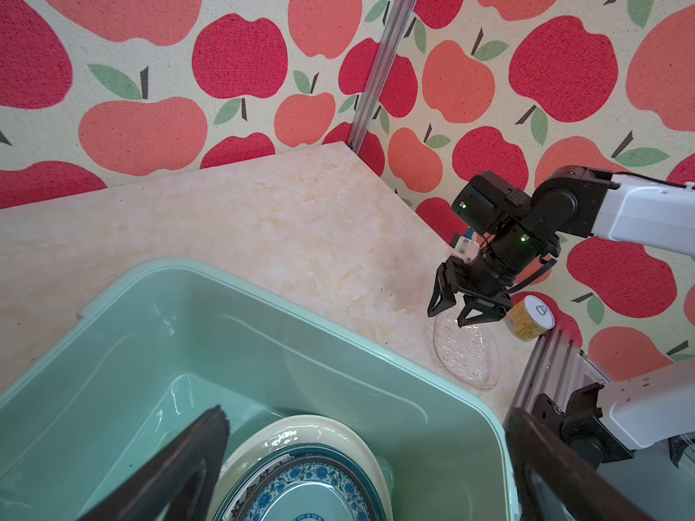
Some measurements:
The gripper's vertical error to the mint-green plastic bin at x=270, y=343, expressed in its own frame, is 12 cm down.
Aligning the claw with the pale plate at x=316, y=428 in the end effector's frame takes 6 cm to the left and 24 cm down.
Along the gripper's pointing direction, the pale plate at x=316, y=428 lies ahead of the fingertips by 16 cm.
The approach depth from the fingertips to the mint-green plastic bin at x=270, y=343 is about 16 cm.
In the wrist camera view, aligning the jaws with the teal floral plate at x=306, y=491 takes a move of 6 cm to the left and 25 cm down.
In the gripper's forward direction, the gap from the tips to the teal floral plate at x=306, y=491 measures 10 cm.
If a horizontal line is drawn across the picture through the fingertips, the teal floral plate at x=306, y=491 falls below it.
